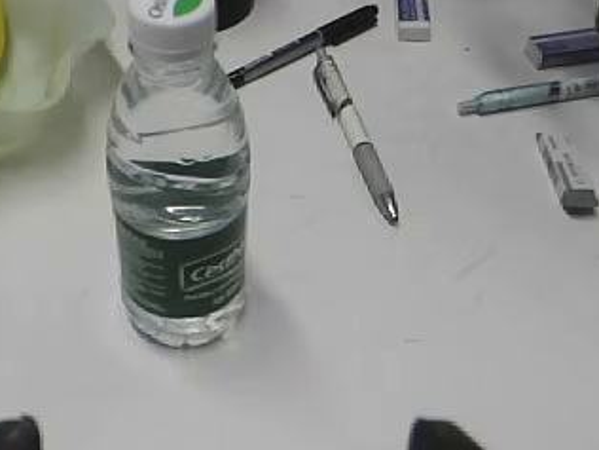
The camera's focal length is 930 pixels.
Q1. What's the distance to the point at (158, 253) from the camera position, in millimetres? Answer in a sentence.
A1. The point at (158, 253) is at a depth of 375 millimetres.

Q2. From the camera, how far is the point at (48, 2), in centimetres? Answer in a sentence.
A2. The distance from the camera to the point at (48, 2) is 56.6 centimetres.

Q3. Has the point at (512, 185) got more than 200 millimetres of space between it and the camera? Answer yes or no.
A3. Yes

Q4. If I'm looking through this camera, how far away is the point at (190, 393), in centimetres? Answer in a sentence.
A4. In camera coordinates, the point at (190, 393) has a depth of 41.2 centimetres.

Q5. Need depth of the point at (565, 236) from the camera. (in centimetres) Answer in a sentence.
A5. The range from the camera to the point at (565, 236) is 49.4 centimetres.

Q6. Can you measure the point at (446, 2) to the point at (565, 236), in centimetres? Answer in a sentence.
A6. The actual distance between the point at (446, 2) and the point at (565, 236) is close to 21.4 centimetres.

